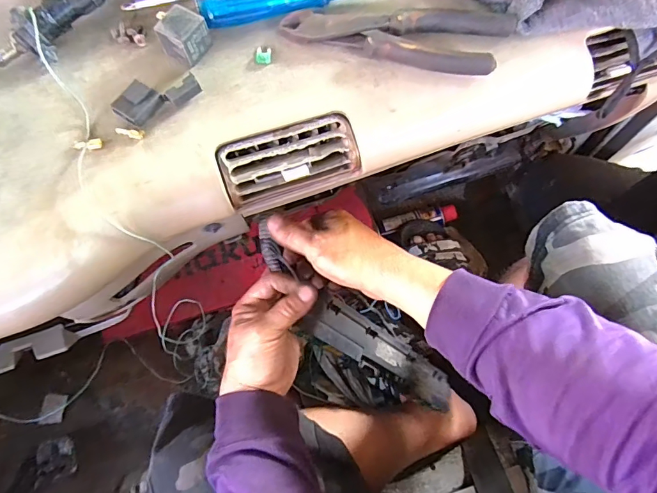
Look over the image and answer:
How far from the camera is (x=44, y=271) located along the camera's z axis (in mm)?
304

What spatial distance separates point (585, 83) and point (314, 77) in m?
0.231

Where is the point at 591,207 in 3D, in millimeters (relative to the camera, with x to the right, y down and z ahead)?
(249, -37, 401)

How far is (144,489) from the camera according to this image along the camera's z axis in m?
0.432

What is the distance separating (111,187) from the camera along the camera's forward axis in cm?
31.6

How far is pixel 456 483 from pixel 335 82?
0.578 metres

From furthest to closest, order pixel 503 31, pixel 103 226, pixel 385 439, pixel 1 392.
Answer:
pixel 1 392 > pixel 385 439 > pixel 503 31 > pixel 103 226

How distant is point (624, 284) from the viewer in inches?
13.72

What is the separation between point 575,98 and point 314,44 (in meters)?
0.231

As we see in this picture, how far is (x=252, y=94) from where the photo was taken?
1.109 ft

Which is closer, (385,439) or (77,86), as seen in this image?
(77,86)

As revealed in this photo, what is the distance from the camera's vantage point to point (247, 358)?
0.408 m

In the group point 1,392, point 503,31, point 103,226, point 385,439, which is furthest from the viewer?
point 1,392

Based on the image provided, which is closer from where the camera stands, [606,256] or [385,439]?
[606,256]

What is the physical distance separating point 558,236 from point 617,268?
56 mm

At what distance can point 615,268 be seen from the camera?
355 mm

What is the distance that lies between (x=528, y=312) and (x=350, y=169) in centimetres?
17.6

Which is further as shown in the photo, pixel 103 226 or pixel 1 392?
pixel 1 392

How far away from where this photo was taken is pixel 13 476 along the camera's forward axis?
800 millimetres

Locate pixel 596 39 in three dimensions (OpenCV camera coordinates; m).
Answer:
(0.237, -0.183, 0.369)

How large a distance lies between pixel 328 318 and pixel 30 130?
1.053 feet

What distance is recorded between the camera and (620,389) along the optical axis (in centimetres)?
27.6

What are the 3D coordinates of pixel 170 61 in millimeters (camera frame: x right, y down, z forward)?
(-124, -147, 345)
